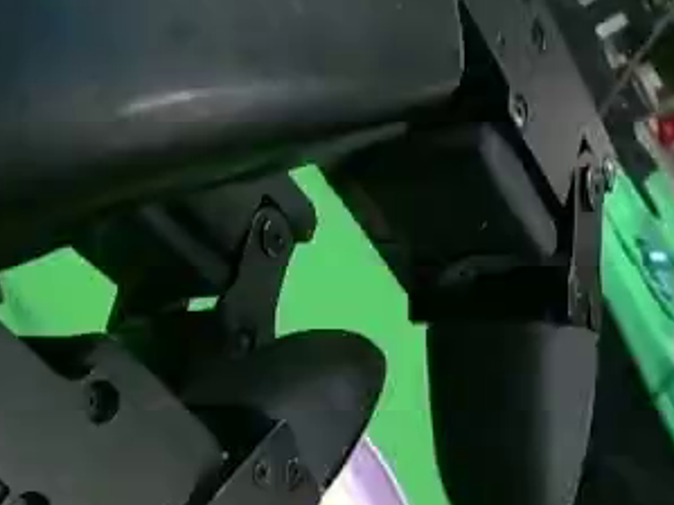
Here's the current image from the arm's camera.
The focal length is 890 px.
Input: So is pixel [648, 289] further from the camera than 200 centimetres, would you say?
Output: No.
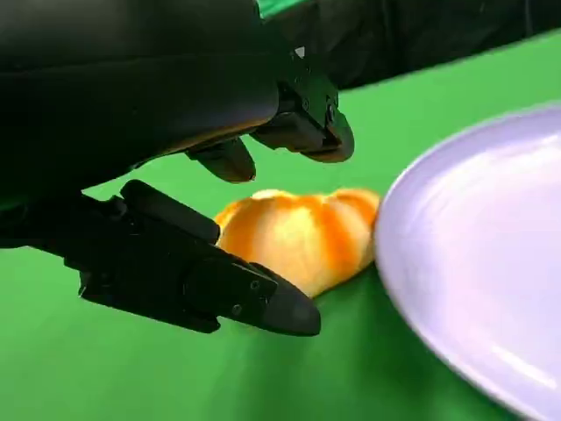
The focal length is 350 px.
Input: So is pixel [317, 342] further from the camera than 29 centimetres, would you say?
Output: No.
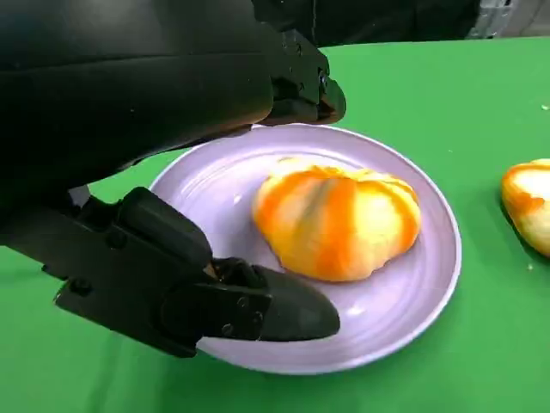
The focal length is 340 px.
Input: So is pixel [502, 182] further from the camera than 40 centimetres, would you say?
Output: No.
